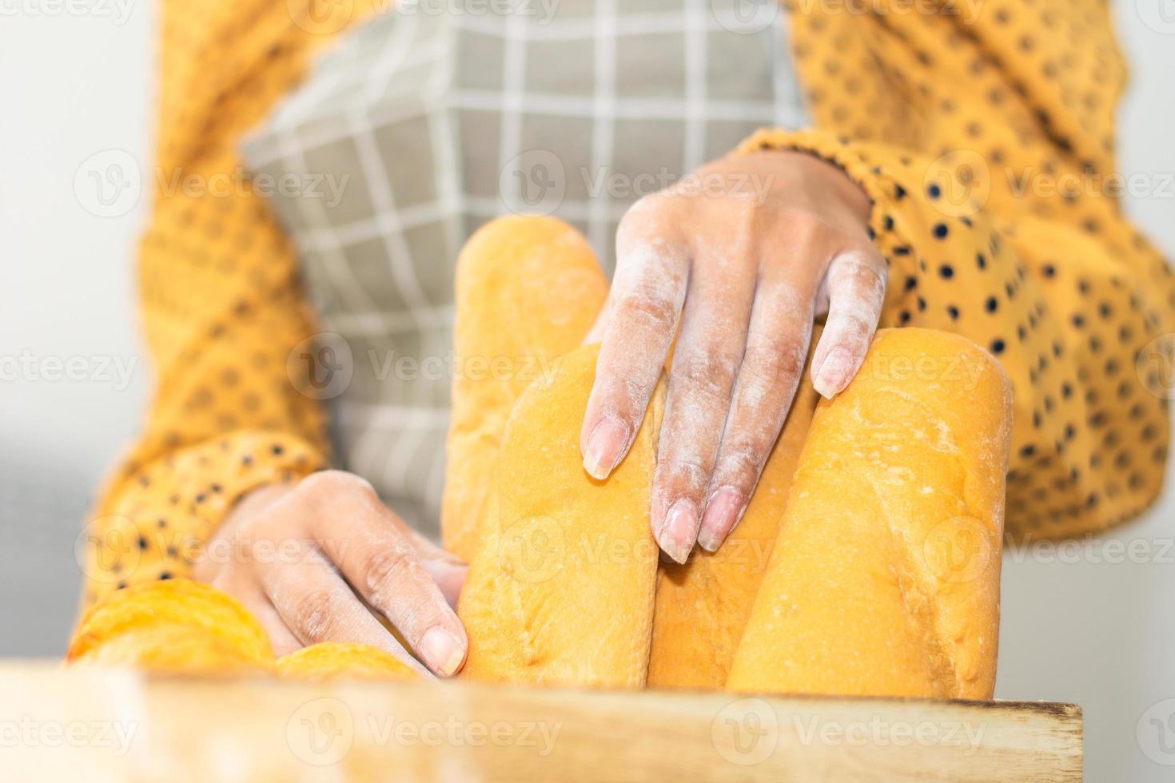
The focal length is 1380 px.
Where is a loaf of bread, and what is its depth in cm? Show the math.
Position in the image: (892, 533)
Edge pixels: (839, 692), (955, 335)
Size in the image = √((955 - 839)² + (692 - 335)²) = 375 px
True size ≈ 15.5 cm
Depth = focal length · true size / size in the image = 1380 · 15.5 / 375 = 57.0 cm
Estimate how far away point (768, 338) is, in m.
0.635
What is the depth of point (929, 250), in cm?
72.1
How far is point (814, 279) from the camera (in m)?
0.657
